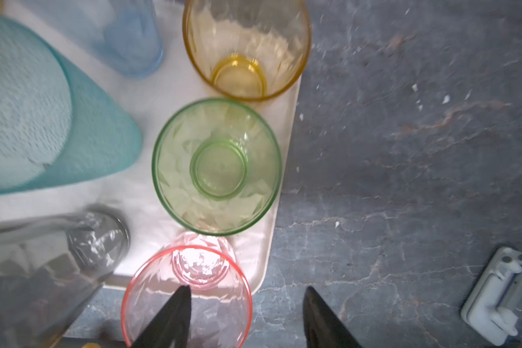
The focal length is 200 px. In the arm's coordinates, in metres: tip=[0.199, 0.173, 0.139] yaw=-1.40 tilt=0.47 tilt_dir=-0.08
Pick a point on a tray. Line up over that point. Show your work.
Tray: pixel (152, 98)
Where the gripper would land: (235, 227)
Offset right in the image ≈ -0.086 m
Offset up in the image ≈ 0.127 m
Image right, in the arm's axes = (cos(yaw), sin(yaw)) = (cos(-1.40), sin(-1.40)) = (0.170, -0.985)
Image up, in the arm's axes = (-sin(yaw), cos(yaw)) = (0.985, 0.170)
Move = offset right × image right + offset up × image up = -0.086 × (0.170, -0.985) + 0.127 × (0.985, 0.170) = (0.110, 0.106) m
New position = tip + move = (0.199, 0.173) + (0.110, 0.106) = (0.309, 0.279) m
Distance to move = √(0.110² + 0.106²) = 0.153 m
Lined up to begin with (within 0.02 m)? 0.153 ≥ 0.02, so no
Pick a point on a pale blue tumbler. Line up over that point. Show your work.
Pale blue tumbler: pixel (54, 135)
Where the gripper would land: (235, 227)
Offset right in the image ≈ -0.092 m
Offset up in the image ≈ 0.070 m
Image right, in the arm's axes = (cos(yaw), sin(yaw)) = (cos(-1.40), sin(-1.40)) = (0.170, -0.985)
Image up, in the arm's axes = (-sin(yaw), cos(yaw)) = (0.985, 0.170)
Move = offset right × image right + offset up × image up = -0.092 × (0.170, -0.985) + 0.070 × (0.985, 0.170) = (0.053, 0.103) m
New position = tip + move = (0.199, 0.173) + (0.053, 0.103) = (0.252, 0.276) m
Distance to move = √(0.053² + 0.103²) = 0.116 m
Lined up to begin with (within 0.02 m)? 0.116 ≥ 0.02, so no
